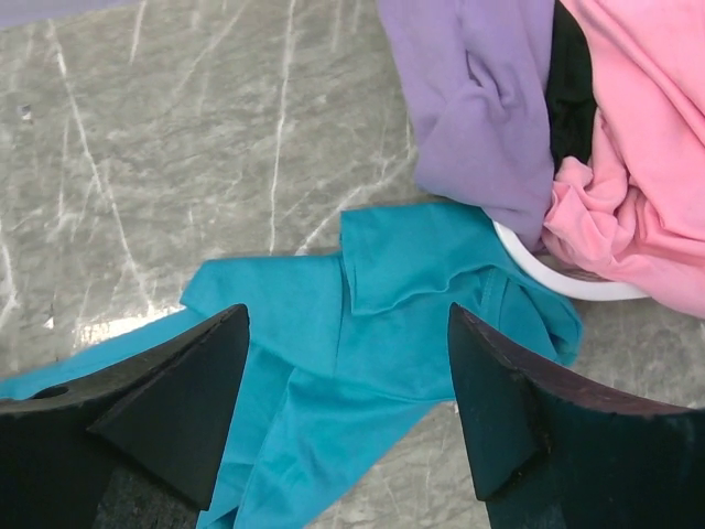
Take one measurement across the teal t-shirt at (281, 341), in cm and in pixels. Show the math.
Physical span ~ 20.5 cm
Edges: (233, 259), (360, 477)
Apparent span = sqrt((360 - 233)**2 + (477 - 259)**2) = 252 px
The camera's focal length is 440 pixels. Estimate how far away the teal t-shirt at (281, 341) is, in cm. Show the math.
Distance = focal length * physical span / apparent span = 440 * 20.5 / 252 = 35.8 cm
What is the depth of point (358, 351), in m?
0.338
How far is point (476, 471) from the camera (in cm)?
11.1
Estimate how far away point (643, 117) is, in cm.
29.9
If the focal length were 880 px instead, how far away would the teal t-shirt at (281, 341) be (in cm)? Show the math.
Distance = focal length * physical span / apparent span = 880 * 20.5 / 252 = 71.6 cm
